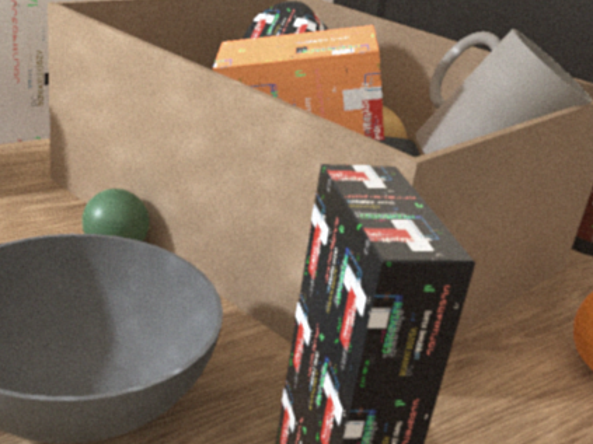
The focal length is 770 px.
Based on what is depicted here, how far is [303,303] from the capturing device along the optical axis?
0.382 metres

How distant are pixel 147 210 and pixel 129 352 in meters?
0.164

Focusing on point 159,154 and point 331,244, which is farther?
point 159,154

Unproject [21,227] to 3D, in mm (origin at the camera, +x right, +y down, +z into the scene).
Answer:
(-237, 5, 654)

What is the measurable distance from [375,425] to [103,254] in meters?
0.274

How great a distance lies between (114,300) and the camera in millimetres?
529

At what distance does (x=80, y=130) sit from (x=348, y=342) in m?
0.448

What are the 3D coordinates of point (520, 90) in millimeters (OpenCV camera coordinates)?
(171, -100, 590)

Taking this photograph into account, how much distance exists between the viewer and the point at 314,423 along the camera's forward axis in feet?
1.180

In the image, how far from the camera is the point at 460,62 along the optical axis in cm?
74.0

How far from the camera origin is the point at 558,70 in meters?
0.654

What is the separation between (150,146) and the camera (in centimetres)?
61.7

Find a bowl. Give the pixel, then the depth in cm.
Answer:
(69, 335), 51.6 cm

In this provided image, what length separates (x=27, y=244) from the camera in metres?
0.507

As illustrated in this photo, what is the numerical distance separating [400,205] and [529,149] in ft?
0.848

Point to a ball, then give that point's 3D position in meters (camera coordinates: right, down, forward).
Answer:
[117,214], at (-0.142, -0.006, 0.603)

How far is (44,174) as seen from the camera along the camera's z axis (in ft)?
2.470
